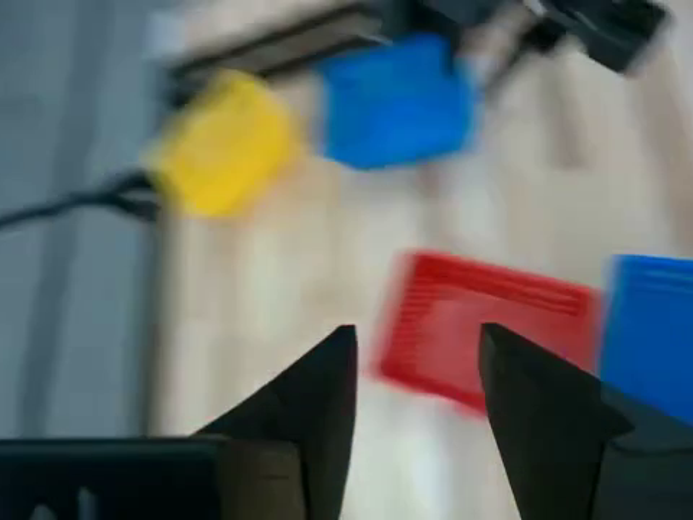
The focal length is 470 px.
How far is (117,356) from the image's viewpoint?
1.68m

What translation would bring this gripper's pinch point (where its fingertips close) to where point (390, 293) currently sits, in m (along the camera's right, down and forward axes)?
(0.028, 0.013, 0.356)

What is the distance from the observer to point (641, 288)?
13.91 inches

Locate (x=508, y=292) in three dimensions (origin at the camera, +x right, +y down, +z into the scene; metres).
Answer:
(0.139, 0.028, 0.391)

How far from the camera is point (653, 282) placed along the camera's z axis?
34.5 cm

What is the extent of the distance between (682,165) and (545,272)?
0.15m

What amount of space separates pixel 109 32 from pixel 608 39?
255.0cm

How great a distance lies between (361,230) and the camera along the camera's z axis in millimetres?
499

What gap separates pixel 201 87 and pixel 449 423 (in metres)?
0.53

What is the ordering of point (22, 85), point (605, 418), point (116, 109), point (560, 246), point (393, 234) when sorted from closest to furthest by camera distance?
point (605, 418) < point (560, 246) < point (393, 234) < point (116, 109) < point (22, 85)

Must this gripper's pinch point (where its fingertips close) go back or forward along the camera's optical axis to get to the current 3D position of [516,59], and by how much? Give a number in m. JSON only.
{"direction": "forward", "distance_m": 0.191}

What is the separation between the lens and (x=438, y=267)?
15.76 inches

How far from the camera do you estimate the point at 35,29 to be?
99.36 inches

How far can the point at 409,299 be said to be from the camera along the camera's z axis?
411mm

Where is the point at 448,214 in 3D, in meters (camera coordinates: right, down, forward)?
(0.103, -0.046, 0.465)

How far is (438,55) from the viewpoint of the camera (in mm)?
488

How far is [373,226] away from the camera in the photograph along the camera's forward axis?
49.5 centimetres

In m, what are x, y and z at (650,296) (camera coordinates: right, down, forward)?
(0.246, 0.030, 0.361)

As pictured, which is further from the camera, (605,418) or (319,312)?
(319,312)

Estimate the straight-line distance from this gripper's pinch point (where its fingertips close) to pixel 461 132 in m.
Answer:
0.36

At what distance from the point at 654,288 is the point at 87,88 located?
2441mm

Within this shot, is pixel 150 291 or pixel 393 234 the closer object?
pixel 393 234

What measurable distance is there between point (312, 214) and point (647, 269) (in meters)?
0.33

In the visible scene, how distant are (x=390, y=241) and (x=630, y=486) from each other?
43.3cm

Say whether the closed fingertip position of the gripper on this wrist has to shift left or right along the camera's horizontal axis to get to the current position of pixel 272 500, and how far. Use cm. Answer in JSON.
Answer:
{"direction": "left", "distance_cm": 2.4}

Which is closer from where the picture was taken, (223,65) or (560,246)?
(560,246)

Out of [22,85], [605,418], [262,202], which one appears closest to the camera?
[605,418]
